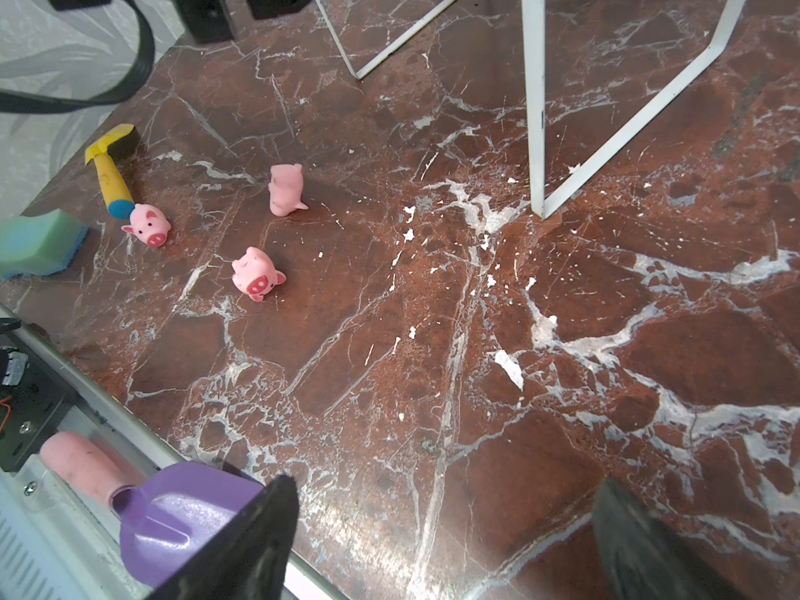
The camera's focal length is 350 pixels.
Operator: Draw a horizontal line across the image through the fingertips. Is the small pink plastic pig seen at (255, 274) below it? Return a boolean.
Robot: False.
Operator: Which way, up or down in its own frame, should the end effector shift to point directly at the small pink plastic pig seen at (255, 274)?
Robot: Go down.
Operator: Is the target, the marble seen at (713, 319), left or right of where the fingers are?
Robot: Right.
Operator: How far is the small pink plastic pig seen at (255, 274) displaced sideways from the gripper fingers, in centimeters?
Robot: Approximately 14.7 cm to the left.
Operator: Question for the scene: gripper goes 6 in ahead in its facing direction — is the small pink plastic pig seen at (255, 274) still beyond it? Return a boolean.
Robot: True
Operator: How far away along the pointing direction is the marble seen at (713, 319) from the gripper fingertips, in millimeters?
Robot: Close to 116 mm.
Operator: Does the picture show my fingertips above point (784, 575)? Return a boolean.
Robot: True.
